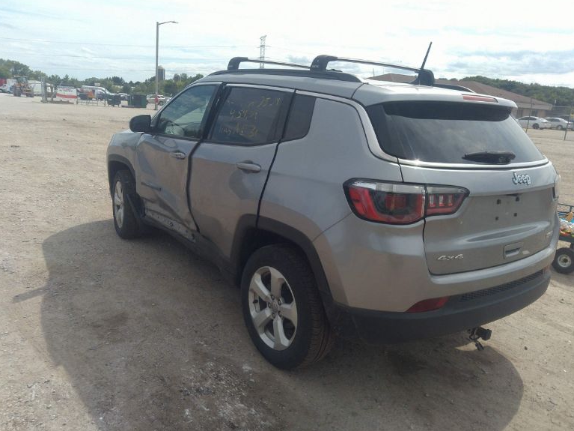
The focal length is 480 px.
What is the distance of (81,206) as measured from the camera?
22.5 feet

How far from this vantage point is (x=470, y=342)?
385cm

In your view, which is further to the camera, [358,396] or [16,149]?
[16,149]

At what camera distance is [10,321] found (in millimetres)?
3638

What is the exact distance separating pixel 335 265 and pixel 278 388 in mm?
978

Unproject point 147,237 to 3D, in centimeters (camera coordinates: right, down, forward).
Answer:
(-166, 27, 567)

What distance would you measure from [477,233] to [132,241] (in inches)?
158

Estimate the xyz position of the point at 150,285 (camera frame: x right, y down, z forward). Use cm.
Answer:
(-127, 65, 446)

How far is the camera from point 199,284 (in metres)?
4.58

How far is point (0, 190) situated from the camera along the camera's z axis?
23.9 ft

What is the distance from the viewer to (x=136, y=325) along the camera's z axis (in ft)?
12.2

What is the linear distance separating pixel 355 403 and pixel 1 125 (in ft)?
56.8

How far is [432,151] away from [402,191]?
39 centimetres

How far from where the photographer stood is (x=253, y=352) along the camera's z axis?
3470 mm

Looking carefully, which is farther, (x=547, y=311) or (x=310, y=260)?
(x=547, y=311)

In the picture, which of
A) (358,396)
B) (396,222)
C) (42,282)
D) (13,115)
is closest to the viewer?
(396,222)

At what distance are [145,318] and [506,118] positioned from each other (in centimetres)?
306

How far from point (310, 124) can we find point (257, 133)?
53 cm

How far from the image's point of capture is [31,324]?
11.8 feet

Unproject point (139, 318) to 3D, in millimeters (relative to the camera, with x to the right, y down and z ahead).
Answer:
(-1180, 820, 3831)

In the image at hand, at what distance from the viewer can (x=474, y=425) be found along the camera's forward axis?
9.53 feet

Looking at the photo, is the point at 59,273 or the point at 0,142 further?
the point at 0,142

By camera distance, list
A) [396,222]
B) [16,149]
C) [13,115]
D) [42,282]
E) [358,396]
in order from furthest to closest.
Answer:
[13,115]
[16,149]
[42,282]
[358,396]
[396,222]
